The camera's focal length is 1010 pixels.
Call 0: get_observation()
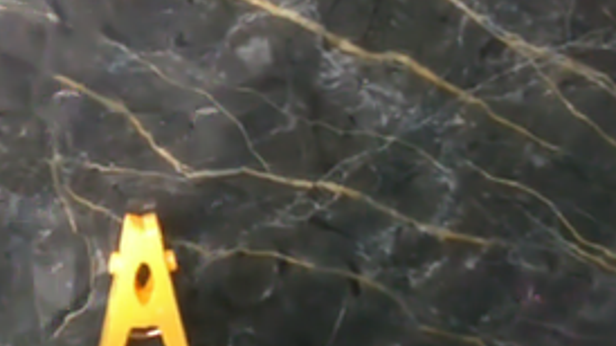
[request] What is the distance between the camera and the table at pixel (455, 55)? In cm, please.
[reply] 26.8 centimetres
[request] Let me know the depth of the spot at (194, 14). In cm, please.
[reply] 25.0 centimetres
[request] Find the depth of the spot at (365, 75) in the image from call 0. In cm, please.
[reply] 26.4 centimetres
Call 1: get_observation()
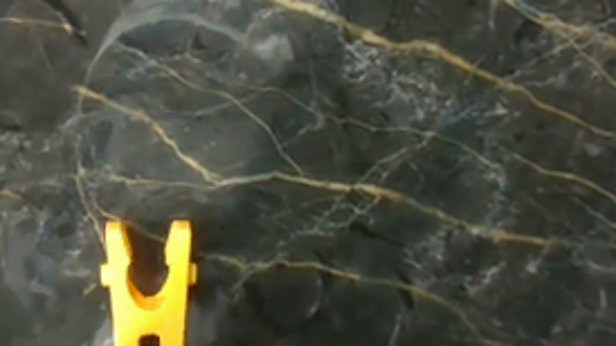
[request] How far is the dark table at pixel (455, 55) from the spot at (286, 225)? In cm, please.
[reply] 5.9 centimetres
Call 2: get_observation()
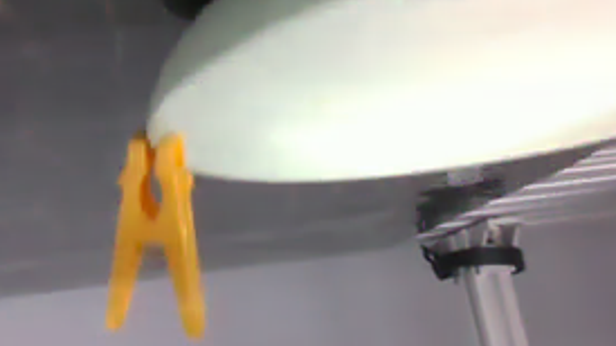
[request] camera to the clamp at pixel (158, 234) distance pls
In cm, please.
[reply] 26.6 centimetres
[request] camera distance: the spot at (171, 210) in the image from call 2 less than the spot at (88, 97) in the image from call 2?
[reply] yes
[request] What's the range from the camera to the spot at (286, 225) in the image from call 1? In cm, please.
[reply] 26.0 centimetres
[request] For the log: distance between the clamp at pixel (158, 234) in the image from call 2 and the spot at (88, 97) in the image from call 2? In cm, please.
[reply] 6.3 centimetres
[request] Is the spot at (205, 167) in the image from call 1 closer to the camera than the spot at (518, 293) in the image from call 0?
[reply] yes
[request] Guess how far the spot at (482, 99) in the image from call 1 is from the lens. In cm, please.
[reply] 25.9 centimetres
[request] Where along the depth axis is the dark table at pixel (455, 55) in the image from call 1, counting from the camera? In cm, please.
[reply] 25.6 centimetres
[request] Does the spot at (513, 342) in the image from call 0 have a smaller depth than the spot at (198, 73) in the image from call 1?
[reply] no
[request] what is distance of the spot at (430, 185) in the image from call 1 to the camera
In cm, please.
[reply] 26.2 centimetres
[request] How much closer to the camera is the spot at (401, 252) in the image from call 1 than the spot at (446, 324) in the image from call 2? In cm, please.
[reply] 71.6 centimetres
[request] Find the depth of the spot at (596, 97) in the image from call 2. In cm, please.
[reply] 31.0 centimetres
